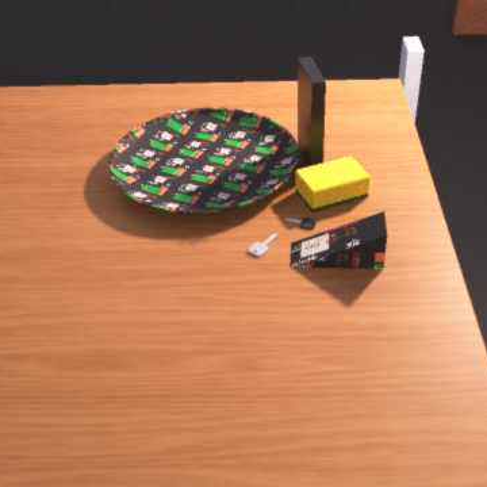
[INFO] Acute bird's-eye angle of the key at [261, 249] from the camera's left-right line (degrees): 50
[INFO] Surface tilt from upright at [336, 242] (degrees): 65
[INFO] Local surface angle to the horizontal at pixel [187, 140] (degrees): 1
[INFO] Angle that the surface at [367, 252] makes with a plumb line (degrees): 0
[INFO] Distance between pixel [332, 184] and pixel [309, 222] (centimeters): 6.0
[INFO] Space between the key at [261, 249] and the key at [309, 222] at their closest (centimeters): 3.0
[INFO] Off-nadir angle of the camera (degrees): 50
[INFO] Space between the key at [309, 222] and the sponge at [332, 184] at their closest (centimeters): 1.6
